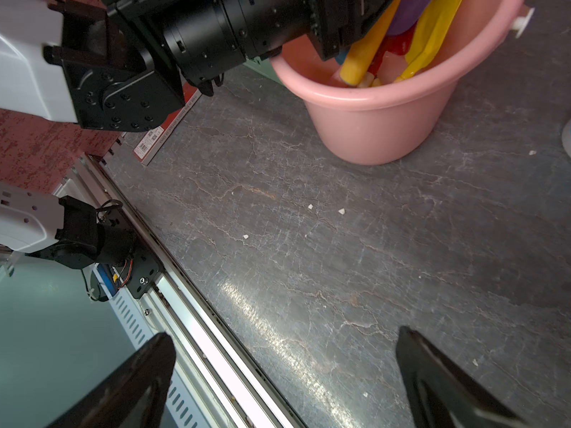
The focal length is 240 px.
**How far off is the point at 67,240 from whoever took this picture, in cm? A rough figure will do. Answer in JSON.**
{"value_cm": 33}

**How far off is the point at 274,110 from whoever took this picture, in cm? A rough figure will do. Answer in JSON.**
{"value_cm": 44}

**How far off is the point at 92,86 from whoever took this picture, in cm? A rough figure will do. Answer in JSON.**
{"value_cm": 17}

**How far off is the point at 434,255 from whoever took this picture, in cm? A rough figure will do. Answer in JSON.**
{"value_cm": 31}

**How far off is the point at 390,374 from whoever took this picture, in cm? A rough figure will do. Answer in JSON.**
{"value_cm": 29}

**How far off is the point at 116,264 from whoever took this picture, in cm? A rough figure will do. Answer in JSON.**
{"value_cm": 44}

